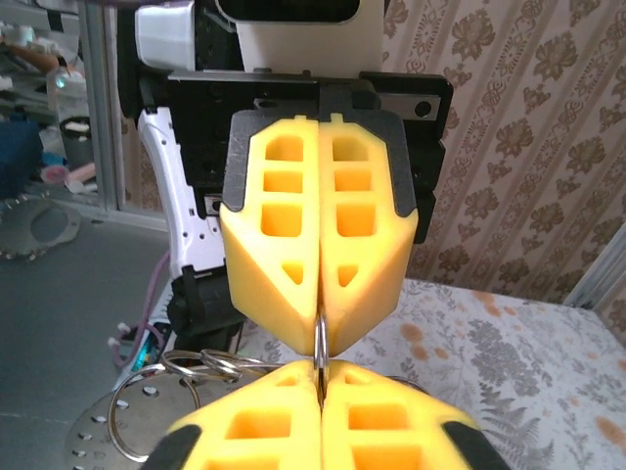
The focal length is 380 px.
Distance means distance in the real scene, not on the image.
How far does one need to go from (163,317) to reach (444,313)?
0.471 meters

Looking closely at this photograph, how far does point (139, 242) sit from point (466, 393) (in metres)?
0.583

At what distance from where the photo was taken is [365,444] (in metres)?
0.059

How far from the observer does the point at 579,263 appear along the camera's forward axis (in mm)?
818

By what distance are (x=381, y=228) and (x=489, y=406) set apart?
0.553m

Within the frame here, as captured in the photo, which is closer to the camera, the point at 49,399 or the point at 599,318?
the point at 49,399

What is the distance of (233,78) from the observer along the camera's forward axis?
0.416ft

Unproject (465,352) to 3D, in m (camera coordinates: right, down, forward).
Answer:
(0.242, 0.190, 0.615)

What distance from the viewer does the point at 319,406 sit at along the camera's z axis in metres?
0.070

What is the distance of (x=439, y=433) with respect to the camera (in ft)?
0.199

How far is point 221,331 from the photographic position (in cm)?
43.5

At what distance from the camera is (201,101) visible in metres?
0.128

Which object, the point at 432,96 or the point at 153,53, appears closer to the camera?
the point at 432,96

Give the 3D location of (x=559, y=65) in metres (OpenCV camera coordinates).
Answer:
(0.391, -0.272, 0.605)

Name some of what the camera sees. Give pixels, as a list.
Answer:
- keyring [320,343]

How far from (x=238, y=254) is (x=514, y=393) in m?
0.612

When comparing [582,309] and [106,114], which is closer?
[106,114]

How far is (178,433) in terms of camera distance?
6.2 centimetres
